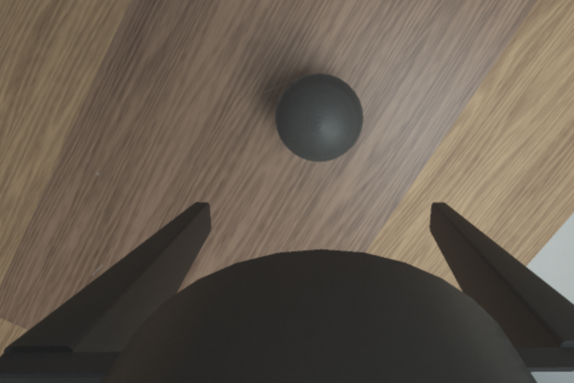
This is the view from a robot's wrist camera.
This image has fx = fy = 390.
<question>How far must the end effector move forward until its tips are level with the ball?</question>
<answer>approx. 60 mm</answer>
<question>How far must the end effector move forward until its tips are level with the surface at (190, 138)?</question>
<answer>approx. 115 mm</answer>
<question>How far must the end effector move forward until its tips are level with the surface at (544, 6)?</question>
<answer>approx. 117 mm</answer>
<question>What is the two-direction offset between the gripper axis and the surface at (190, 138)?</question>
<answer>left by 92 mm, up by 10 mm</answer>
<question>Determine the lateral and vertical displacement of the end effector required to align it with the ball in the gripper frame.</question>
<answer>left by 1 mm, up by 34 mm</answer>
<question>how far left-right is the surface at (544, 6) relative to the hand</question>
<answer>right by 150 mm</answer>
